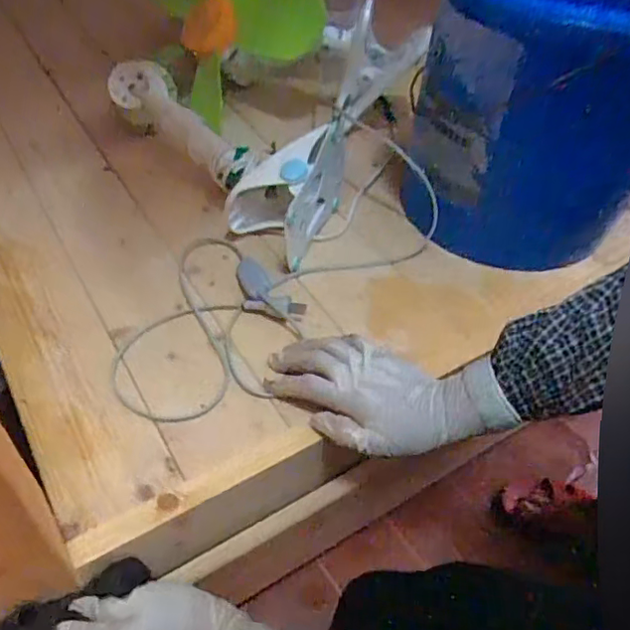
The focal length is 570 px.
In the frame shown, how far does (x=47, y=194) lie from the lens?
0.654 metres

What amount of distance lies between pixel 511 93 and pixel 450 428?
0.284 metres

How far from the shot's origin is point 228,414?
1.541 ft

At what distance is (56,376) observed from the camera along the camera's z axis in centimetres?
47.5

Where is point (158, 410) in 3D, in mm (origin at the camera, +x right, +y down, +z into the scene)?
(-132, 81, 462)

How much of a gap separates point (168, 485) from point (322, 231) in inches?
13.77

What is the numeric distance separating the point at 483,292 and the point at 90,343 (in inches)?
15.47

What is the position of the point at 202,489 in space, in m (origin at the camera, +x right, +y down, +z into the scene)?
(-0.085, 0.131, 0.410)

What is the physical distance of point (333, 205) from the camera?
67.3 cm

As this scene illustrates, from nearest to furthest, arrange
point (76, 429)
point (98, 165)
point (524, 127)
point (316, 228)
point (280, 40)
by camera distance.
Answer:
point (76, 429)
point (524, 127)
point (316, 228)
point (98, 165)
point (280, 40)

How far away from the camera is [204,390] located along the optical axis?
0.481 m

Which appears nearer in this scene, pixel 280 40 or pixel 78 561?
pixel 78 561

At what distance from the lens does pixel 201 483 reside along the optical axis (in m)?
0.415

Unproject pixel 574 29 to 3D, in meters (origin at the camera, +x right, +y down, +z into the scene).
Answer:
(0.186, -0.207, 0.468)

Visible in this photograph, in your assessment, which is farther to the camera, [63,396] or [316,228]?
[316,228]

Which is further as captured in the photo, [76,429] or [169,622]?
[76,429]

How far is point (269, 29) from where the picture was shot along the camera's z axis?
801 millimetres

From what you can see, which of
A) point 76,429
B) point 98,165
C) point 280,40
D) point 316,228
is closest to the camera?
point 76,429

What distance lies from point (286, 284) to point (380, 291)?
9.8cm

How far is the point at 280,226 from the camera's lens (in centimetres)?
63.3

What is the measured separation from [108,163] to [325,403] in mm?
443

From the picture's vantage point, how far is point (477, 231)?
0.623m

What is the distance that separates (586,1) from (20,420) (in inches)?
20.88
